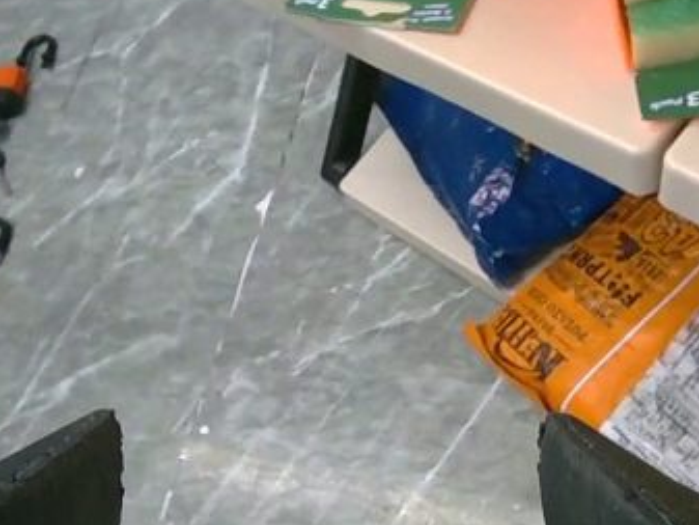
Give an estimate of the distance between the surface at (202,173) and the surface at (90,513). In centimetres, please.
roughly 50 centimetres

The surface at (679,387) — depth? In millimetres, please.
roughly 361 millimetres

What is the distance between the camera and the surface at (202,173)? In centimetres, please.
roughly 61 centimetres

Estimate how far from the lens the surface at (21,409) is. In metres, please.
roughly 0.57 metres

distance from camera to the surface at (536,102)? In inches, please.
roughly 10 inches

